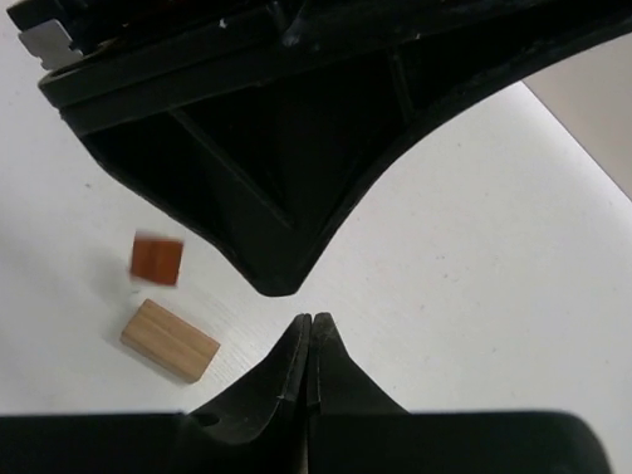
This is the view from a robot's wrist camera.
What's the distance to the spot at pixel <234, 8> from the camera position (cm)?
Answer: 7.8 centimeters
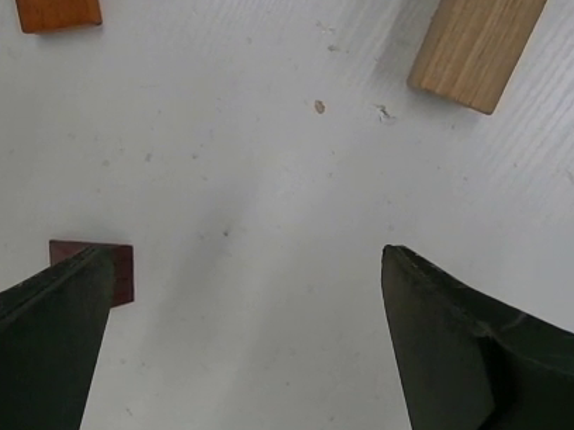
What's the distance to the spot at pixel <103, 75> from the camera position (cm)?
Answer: 23.4 centimeters
